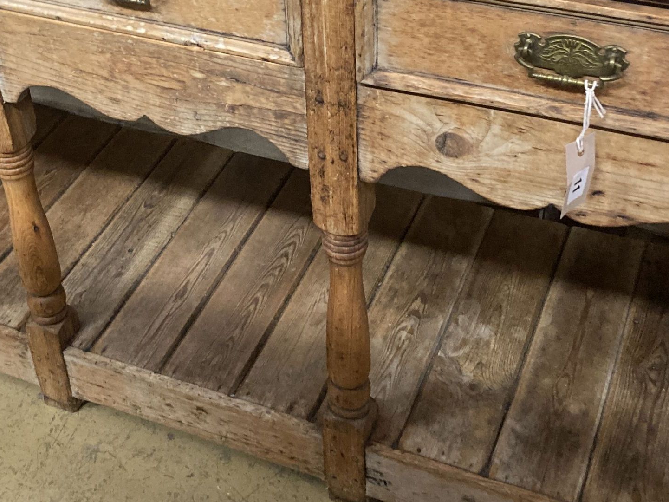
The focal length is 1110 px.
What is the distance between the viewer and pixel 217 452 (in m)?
1.96

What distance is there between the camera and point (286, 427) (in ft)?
5.94

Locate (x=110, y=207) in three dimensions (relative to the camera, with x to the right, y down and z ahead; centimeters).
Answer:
(-45, -9, 220)

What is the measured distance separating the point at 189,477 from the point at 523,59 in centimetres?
103

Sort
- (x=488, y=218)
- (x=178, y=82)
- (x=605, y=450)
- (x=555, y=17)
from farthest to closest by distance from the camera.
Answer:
(x=488, y=218), (x=605, y=450), (x=178, y=82), (x=555, y=17)

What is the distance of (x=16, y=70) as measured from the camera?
1.50 m

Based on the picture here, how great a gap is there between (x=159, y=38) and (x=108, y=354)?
0.72 metres

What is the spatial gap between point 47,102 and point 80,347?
791mm

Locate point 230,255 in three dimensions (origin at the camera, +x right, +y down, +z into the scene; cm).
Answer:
(-20, 1, 209)

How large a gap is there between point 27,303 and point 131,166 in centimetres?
42

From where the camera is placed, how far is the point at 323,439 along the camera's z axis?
178 cm

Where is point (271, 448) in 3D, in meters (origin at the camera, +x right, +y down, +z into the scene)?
(-0.11, 0.32, 1.86)

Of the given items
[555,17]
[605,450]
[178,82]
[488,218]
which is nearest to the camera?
[555,17]

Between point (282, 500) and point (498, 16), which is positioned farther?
point (282, 500)

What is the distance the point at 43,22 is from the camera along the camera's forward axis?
143 centimetres

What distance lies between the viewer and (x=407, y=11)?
1223 mm

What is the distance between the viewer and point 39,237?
176 cm

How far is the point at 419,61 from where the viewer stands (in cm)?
126

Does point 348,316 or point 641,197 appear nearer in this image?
point 641,197

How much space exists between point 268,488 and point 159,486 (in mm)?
183

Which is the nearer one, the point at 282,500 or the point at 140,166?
the point at 282,500

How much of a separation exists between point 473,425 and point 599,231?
0.56 meters

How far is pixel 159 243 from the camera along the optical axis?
6.94 ft
